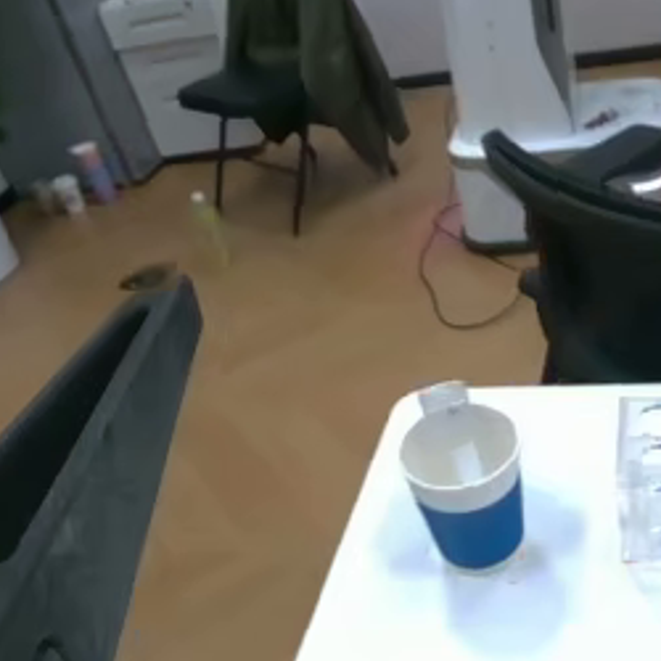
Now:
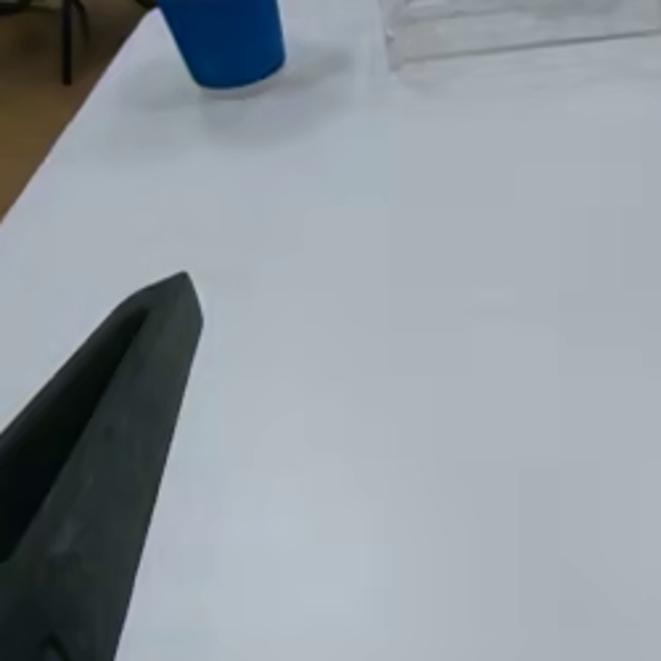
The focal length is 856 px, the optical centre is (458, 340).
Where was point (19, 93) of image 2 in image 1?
[254, 246]
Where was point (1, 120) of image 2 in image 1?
[237, 270]
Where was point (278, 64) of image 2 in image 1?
[518, 542]
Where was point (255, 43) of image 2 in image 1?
[500, 537]
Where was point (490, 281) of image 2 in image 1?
out of view
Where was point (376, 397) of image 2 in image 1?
out of view
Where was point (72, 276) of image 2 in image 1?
out of view
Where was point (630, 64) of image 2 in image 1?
out of view
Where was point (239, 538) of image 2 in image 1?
out of view
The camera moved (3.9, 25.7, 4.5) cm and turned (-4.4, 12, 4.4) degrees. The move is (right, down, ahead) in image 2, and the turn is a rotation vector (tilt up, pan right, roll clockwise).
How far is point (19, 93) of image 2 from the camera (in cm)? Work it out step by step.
In image 1: (254, 246)
Lens distortion: small
Without the rotation = (254, 246) rotated by (4.4, -12, -4.4) degrees = (38, 193)
Shift in y = 193 − 93 = 100 px
Pixels from centre = 193 − 340 = -147 px
Depth = (focal length × move down − pixels from centre × move ahead) / shift = (856 × 25.7 − (-147) × 4.5) / 100 = (21999.2 − (-661.5)) / 100 = 22660.7 / 100 = 226.6 cm
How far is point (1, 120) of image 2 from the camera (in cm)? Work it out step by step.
In image 1: (237, 270)
Lens distortion: small
Without the rotation = (237, 270) rotated by (4.4, -12, -4.4) degrees = (21, 221)
Shift in y = 221 − 120 = 101 px
Pixels from centre = 221 − 340 = -119 px
Depth = (focal length × move down − pixels from centre × move ahead) / shift = (856 × 25.7 − (-119) × 4.5) / 101 = (21999.2 − (-535.5)) / 101 = 22534.7 / 101 = 223.1 cm
